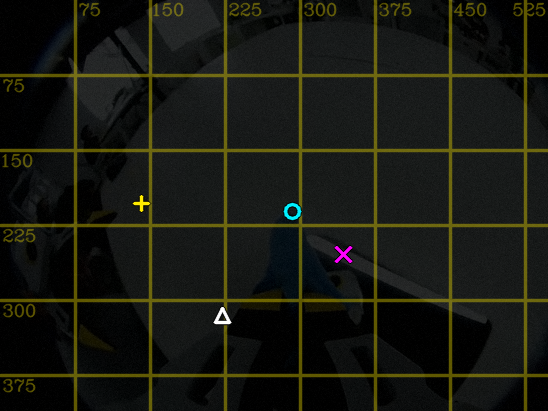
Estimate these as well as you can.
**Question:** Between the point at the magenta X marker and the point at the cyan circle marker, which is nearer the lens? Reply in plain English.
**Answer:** It looks like the point at the magenta X marker is nearer.

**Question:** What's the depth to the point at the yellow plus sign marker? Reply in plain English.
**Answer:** That's 242 millimetres.

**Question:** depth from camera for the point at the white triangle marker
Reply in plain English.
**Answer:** I'd estimate 139 millimetres.

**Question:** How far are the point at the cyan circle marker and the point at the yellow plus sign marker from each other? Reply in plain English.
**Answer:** Best guess: 267 millimetres.

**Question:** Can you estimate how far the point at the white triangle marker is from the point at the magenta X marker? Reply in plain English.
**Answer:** About 120 millimetres apart.

